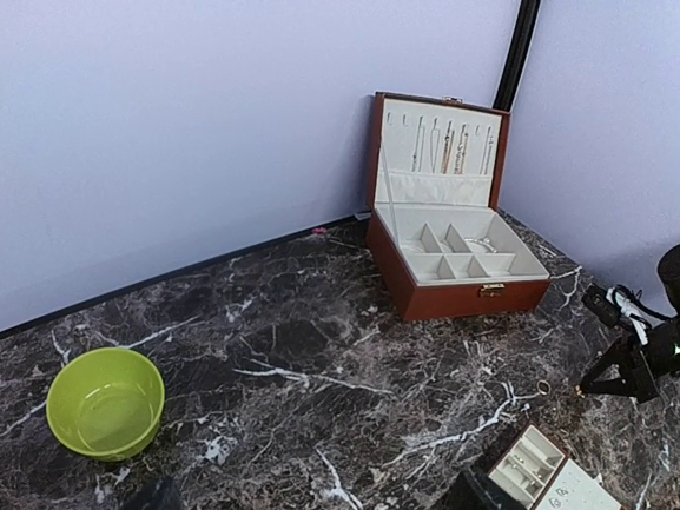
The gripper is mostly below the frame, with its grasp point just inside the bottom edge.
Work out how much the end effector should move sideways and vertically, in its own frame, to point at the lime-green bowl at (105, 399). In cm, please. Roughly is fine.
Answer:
20 centimeters to the left and 16 centimeters down
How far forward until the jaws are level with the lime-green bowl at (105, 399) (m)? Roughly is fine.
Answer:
0.21 meters
